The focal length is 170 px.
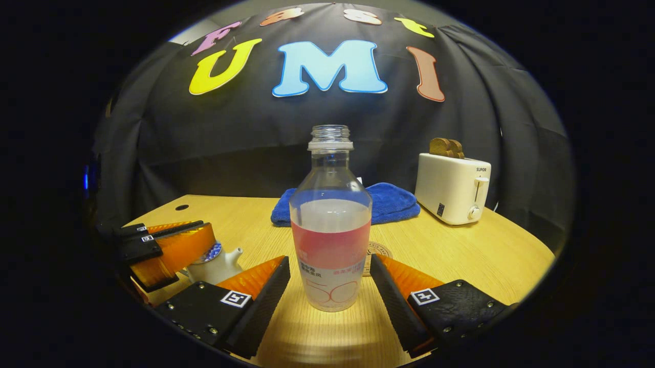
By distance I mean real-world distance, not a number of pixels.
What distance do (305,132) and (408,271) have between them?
0.460 m

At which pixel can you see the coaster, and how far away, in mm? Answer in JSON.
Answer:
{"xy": [376, 249], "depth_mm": 232}

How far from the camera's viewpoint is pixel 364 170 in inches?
19.26

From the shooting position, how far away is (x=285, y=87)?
40.1 centimetres

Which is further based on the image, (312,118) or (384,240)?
(312,118)

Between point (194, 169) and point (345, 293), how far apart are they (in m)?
0.692

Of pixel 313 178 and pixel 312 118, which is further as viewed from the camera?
pixel 312 118

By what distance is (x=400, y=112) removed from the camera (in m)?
0.425

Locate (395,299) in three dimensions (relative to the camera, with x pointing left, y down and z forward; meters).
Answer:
(-0.042, 0.079, 0.072)

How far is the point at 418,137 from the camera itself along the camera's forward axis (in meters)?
0.450

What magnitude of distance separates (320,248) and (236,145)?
0.529m

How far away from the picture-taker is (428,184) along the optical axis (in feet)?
1.222

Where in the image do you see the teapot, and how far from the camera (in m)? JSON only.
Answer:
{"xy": [214, 263], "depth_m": 0.119}

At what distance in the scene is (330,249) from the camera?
91mm

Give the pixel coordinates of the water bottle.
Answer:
[330,230]

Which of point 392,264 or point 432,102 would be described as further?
point 432,102

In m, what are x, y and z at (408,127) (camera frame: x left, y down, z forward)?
(-0.254, -0.223, 0.440)

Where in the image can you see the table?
(460,255)

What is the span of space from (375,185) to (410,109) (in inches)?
12.40

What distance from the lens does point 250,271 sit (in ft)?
0.338

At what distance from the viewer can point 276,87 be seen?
40.0 cm
